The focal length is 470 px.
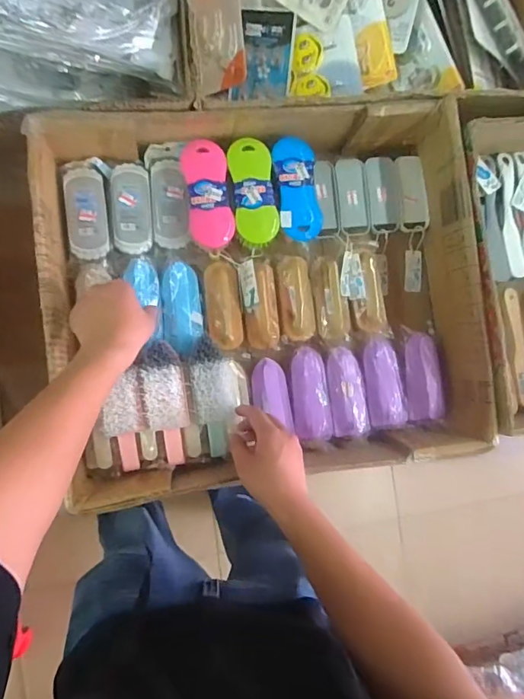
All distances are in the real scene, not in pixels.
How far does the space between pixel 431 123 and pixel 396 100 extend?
2.52 inches

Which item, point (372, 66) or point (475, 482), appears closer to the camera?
point (372, 66)

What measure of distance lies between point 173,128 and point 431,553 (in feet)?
4.92

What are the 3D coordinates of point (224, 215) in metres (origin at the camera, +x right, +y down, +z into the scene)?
(-0.054, -0.192, 0.674)

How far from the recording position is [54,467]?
403 millimetres

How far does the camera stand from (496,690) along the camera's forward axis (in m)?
1.19

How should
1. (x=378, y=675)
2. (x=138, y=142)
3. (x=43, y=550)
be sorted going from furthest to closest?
1. (x=43, y=550)
2. (x=138, y=142)
3. (x=378, y=675)

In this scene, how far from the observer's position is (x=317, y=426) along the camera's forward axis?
0.69m

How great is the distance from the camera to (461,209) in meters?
0.66

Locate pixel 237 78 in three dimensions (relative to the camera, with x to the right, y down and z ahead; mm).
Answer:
(-36, -398, 688)

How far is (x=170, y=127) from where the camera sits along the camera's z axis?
24.77 inches

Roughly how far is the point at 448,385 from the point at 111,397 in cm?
50.4

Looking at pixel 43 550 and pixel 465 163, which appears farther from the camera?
pixel 43 550

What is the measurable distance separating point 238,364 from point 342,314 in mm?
176

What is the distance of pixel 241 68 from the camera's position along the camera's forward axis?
2.239ft

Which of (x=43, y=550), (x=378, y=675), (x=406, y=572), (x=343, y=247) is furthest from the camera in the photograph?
(x=406, y=572)

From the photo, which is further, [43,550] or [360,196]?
[43,550]

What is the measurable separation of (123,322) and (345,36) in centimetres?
54.2

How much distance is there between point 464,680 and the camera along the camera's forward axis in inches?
15.54

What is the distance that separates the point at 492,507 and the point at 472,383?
1.15 m

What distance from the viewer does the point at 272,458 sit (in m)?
0.56

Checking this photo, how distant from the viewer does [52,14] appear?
1.719ft

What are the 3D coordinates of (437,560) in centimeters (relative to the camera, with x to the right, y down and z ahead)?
(58.1, 70.0, 155.4)
